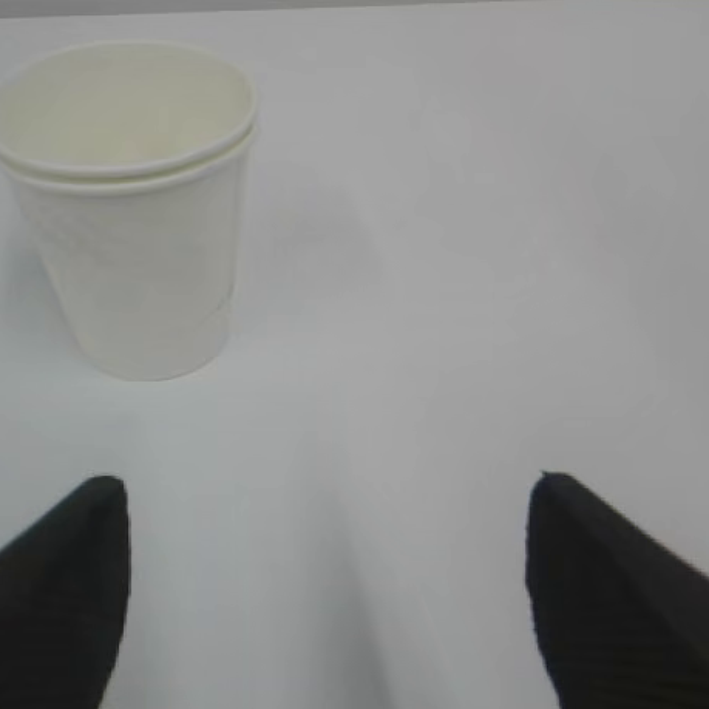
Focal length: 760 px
How wide is the paper cup where the fingers would close on it in millimetres? Tell me briefly.
Somewhere near 62 mm.
If I'm looking through this camera, how far away is the paper cup in millimetres? Tell me briefly.
234 mm, roughly.
From the image, estimate how long the paper cup really is. Give it in millimetres. Tell me briefly.
Around 96 mm, longest side.
